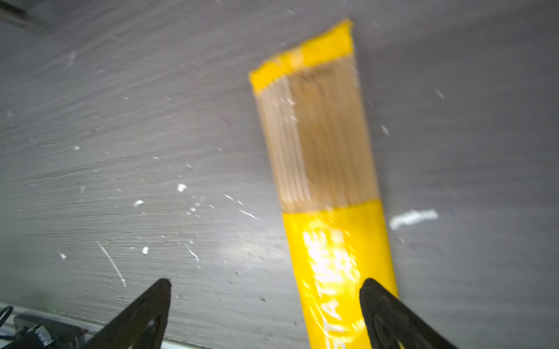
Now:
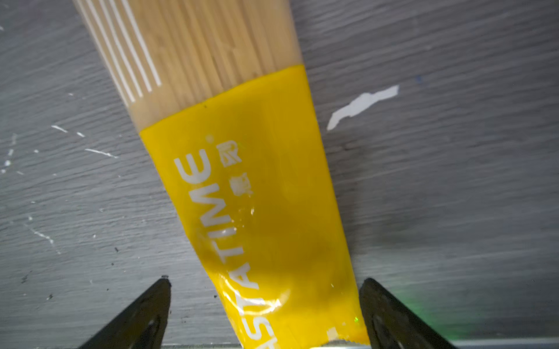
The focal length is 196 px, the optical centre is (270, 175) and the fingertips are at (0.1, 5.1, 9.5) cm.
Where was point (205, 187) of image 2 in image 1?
[319, 250]
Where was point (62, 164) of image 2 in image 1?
[224, 215]
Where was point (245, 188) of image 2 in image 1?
[343, 256]
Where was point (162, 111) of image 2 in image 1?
[304, 209]
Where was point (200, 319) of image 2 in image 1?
[279, 340]
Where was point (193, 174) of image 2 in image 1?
[314, 242]
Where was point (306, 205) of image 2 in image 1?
[376, 272]
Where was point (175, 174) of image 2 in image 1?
[303, 240]
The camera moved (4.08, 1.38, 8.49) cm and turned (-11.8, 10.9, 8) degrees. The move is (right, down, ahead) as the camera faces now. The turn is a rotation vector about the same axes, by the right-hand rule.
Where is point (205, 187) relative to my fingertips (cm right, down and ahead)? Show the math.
In image 1: (319, 250)
Lens distortion: small
Without the rotation = (319, 250) rotated by (11.8, -10.9, -8) degrees = (286, 201)
Shift in x = 286 - 205 = 81 px
Pixels from centre = 286 - 270 = 16 px
Depth = (focal length × move right - pixels from centre × move ahead) / shift = (196 × 4.08 - 16 × 8.49) / 81 = (799.68 - 135.84) / 81 = 663.84 / 81 = 8.2 cm
Right of the camera = (x - centre x) × depth / focal length = (205 - 270) × 8.2 / 196 = -2.7 cm
Down from the camera = (y - centre y) × depth / focal length = (187 - 175) × 8.2 / 196 = 0.5 cm
Offset = (right, down, depth) - fingertips = (-2.7, 0.5, 8.2) - (0.1, 5.1, 9.5) = (-2.8, -4.6, -1.3) cm
Between the fingers? no
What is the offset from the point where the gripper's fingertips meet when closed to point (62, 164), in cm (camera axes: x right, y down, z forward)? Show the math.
In image 1: (224, 215)
Lens distortion: small
Without the rotation = (224, 215) rotated by (11.8, -10.9, -8) degrees = (188, 184)
Shift in x = 188 - 62 = 126 px
Pixels from centre = 188 - 270 = -82 px
Depth = (focal length × move right - pixels from centre × move ahead) / shift = (196 × 4.08 - (-82) × 8.49) / 126 = (799.68 - (-696.18)) / 126 = 1495.86 / 126 = 11.9 cm
Right of the camera = (x - centre x) × depth / focal length = (62 - 270) × 11.9 / 196 = -12.6 cm
Down from the camera = (y - centre y) × depth / focal length = (164 - 175) × 11.9 / 196 = -0.7 cm
Offset = (right, down, depth) - fingertips = (-12.6, -0.7, 11.9) - (0.1, 5.1, 9.5) = (-12.7, -5.8, 2.4) cm
Between the fingers? no
